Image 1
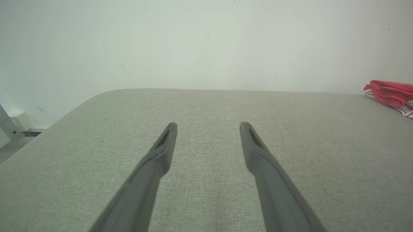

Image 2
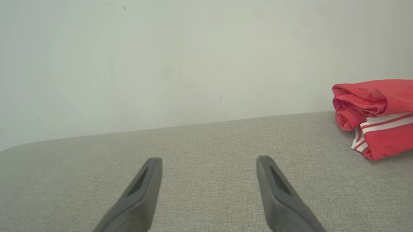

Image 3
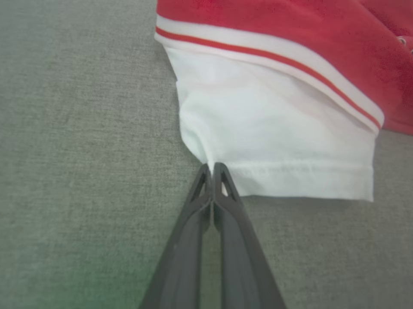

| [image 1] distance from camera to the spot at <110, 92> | 474 millimeters |
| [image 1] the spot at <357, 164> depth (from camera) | 221 millimeters |
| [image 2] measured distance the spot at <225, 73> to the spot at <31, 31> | 518 millimeters |
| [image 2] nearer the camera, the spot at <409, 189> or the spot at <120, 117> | The spot at <409, 189> |
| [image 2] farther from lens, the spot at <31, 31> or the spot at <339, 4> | The spot at <31, 31> |
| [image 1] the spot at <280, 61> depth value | 584 millimeters |
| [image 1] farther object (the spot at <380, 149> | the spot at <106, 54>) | The spot at <106, 54> |
